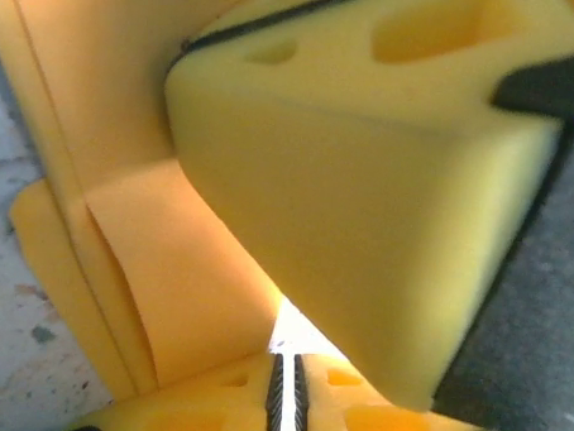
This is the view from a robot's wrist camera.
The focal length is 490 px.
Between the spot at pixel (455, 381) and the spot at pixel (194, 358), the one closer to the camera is the spot at pixel (455, 381).
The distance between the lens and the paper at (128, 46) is 4.9 centimetres.
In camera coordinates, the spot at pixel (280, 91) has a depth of 3.8 centimetres.
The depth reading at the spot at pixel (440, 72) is 3.2 centimetres.
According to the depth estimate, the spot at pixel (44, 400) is 6.1 centimetres from the camera.
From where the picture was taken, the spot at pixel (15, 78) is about 4.4 centimetres away.
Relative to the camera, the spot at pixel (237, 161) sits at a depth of 4.7 centimetres.
